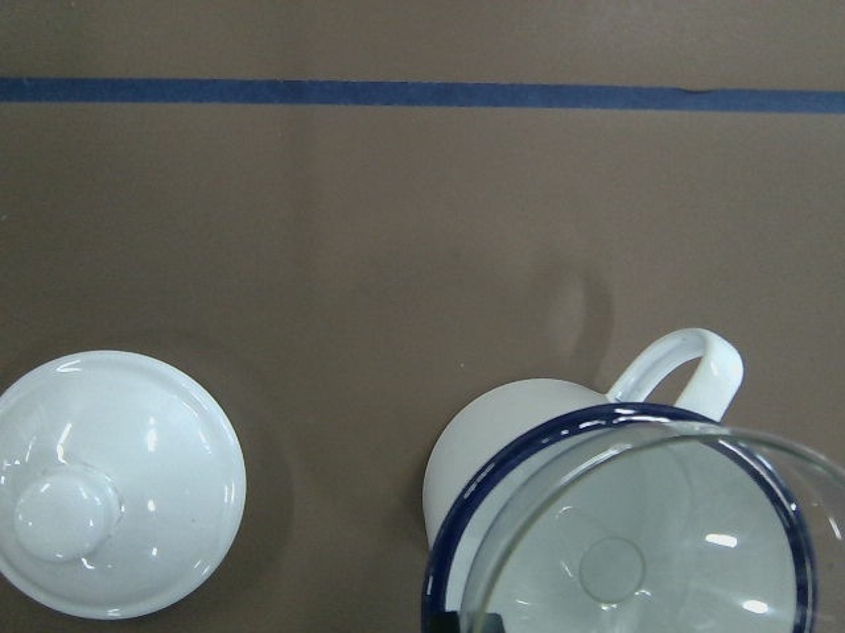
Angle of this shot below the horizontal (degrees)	86°
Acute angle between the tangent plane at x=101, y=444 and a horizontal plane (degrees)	26°
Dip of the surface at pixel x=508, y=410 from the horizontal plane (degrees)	85°
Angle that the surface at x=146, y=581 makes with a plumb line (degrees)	67°
